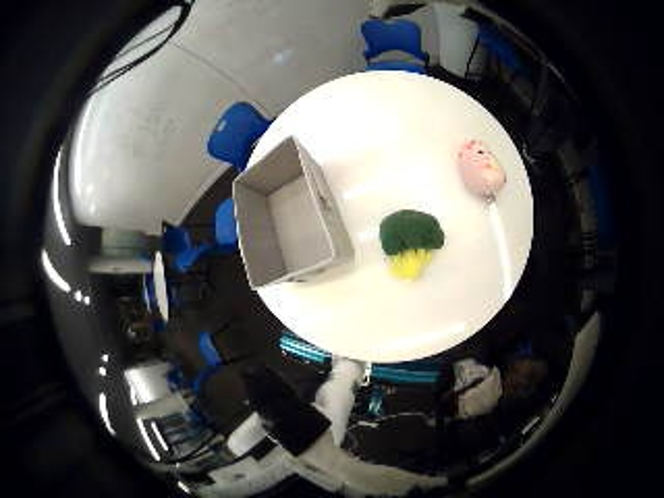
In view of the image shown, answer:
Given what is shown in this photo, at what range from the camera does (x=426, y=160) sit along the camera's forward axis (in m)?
0.35

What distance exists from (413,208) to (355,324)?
343mm

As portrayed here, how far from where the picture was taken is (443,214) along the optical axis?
32.7 centimetres

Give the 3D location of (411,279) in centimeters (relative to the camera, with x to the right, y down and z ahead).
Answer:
(19.5, 8.0, 33.8)

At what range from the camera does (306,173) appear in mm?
305

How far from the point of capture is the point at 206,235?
6.787 ft

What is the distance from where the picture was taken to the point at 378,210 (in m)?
0.39

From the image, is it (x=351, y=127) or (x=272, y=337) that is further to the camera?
(x=272, y=337)

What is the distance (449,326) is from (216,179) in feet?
10.47

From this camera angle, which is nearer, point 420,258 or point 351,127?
point 420,258

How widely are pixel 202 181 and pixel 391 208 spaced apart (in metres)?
3.02

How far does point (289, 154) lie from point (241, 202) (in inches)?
7.70

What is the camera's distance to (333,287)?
428 millimetres

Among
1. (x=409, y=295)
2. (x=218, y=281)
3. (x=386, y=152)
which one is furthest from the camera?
(x=218, y=281)

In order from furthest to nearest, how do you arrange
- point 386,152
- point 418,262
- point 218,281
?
point 218,281 > point 386,152 > point 418,262

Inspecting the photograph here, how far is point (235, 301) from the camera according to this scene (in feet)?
5.68

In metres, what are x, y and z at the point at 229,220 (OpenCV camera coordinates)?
(-0.801, -0.194, 1.103)

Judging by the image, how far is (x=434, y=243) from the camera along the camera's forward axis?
26.8cm

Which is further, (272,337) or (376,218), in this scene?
(272,337)

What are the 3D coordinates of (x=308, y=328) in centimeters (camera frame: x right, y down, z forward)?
(-6.8, 26.3, 45.0)

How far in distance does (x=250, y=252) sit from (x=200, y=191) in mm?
3004

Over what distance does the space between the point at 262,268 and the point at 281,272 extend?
2.80 inches

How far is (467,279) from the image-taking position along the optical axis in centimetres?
29.3
